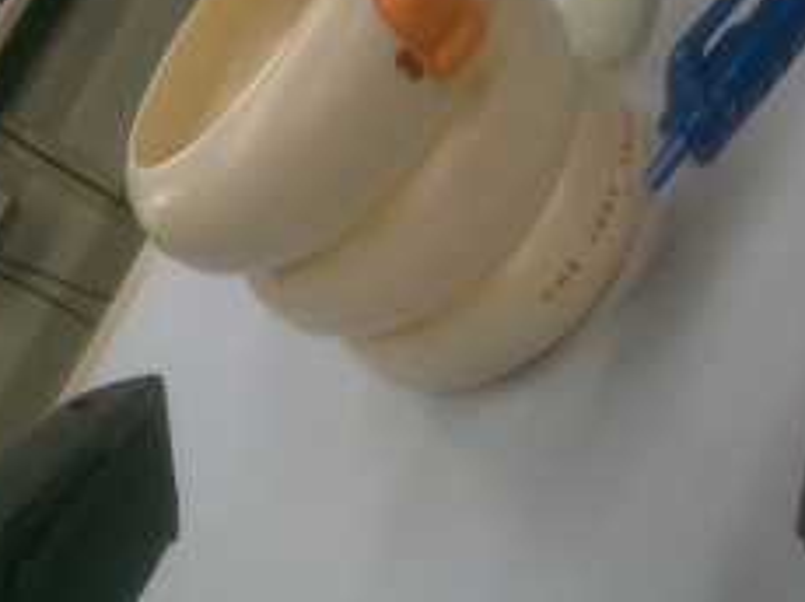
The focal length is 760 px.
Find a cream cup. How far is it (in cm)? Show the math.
Location: (432, 236)
Edge pixels: (325, 334), (562, 30)
Apparent span = sqrt((562 - 325)^2 + (334 - 30)^2) = 385 px
Physical span: about 8.7 cm
Depth = focal length * physical span / apparent span = 760 * 8.7 / 385 = 17.2 cm
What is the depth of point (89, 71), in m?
1.385
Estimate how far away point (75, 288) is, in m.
1.413
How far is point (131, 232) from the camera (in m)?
1.477
